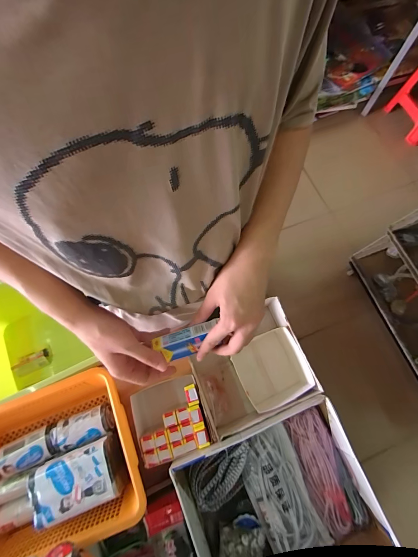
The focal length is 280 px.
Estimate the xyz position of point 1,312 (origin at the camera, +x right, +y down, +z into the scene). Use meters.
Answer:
(-0.850, 0.139, 1.140)

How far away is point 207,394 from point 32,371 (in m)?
0.797

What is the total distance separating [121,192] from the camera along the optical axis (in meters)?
0.237

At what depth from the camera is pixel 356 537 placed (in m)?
0.569

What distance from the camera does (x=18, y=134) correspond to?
173 millimetres

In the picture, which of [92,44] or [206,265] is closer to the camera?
[92,44]

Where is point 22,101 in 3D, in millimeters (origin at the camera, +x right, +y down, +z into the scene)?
(-108, -103, 162)

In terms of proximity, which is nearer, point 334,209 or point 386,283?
point 386,283

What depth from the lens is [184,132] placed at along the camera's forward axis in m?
0.218

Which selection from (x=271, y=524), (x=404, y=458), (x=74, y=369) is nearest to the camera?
(x=271, y=524)

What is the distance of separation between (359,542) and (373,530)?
37 mm

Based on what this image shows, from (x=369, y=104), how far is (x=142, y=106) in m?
2.371

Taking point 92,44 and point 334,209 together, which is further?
point 334,209

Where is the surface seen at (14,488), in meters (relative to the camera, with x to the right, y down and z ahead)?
(-0.415, 0.447, 0.593)

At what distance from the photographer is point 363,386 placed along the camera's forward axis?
1597 millimetres

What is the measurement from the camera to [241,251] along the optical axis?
14.88 inches

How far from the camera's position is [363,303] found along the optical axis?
1716mm

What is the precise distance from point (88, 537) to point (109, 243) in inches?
22.04

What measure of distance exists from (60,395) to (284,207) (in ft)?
2.313

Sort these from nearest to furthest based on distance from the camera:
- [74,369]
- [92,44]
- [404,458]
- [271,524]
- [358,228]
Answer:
[92,44]
[271,524]
[74,369]
[404,458]
[358,228]

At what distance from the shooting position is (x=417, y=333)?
55.52 inches

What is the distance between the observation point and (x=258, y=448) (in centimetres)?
62.2

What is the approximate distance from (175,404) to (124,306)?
1.261 ft
